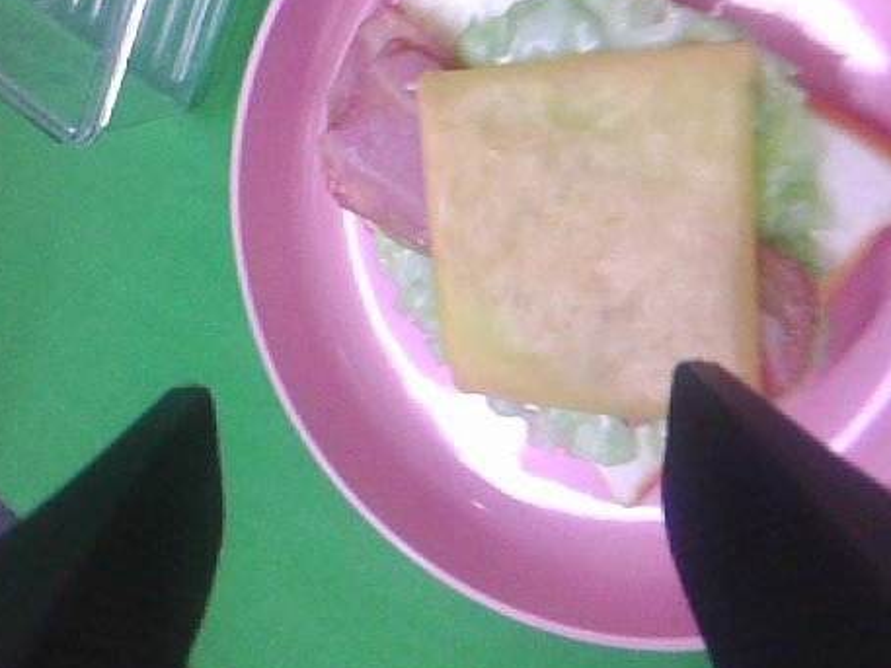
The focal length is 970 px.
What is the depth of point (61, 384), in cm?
39.3
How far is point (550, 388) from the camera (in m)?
0.25
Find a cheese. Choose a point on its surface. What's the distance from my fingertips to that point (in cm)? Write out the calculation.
Where the fingertips would meet: at (424, 446), depth ≈ 12.0 cm
Cheese: at (593, 197), depth ≈ 23.0 cm
Forward = object depth - fingertip depth = 23.0 - 12.0 = 11.0 cm
Right of the fingertips ≈ 4.0 cm
Down from the fingertips ≈ -3.0 cm
Total distance = √(forward² + right² + down²) = √(11.0² + 4.0² + (-3.0)²) = 12.1 cm
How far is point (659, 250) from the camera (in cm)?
22.3
